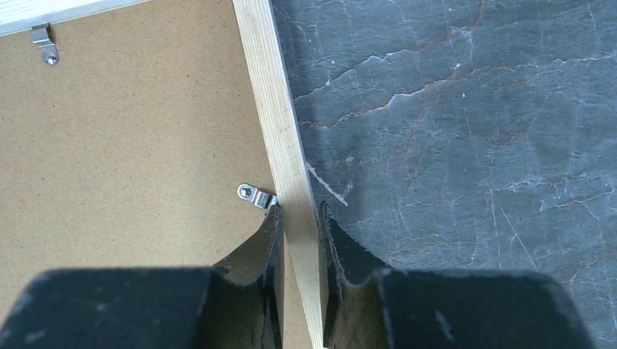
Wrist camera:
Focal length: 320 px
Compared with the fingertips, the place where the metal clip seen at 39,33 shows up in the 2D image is higher.
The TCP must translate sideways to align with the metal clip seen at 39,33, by 12 cm to the left.
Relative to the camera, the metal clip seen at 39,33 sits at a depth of 14 cm.
